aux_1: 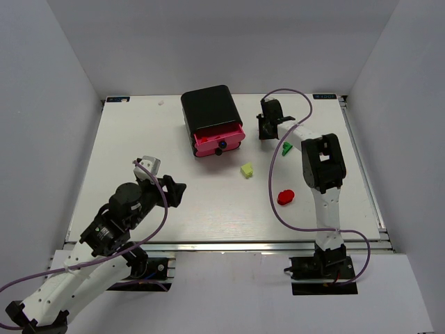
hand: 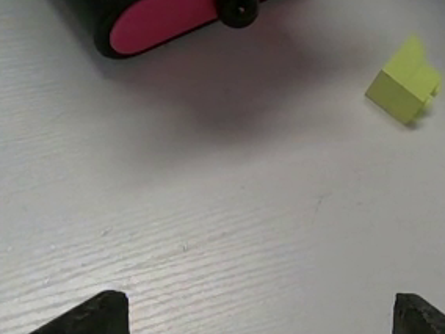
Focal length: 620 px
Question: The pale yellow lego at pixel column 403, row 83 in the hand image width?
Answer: About 0.042 metres

